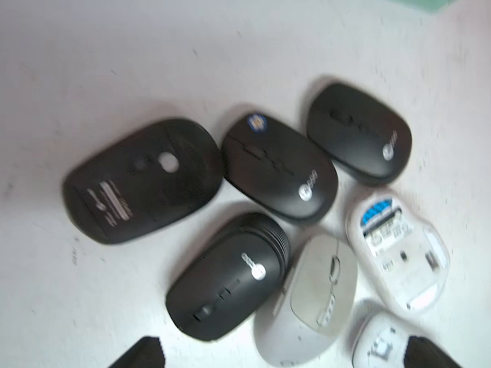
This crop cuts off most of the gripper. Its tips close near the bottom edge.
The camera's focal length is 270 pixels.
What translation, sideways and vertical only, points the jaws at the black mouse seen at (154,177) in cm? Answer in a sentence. The end effector points straight at the black mouse seen at (154,177) after shifting 7.9 centimetres to the left and 2.3 centimetres up.
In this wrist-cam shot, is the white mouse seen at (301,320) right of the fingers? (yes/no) Yes
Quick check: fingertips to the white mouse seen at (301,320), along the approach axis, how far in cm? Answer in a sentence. Counting only the direction the gripper points, the white mouse seen at (301,320) is ahead of the jaw tips by 7.6 centimetres.
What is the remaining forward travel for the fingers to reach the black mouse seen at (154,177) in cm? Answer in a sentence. The forward offset of the black mouse seen at (154,177) from the gripper's fingertips along the approach axis is 9.3 centimetres.
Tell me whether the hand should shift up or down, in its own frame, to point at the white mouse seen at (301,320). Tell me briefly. Go down.
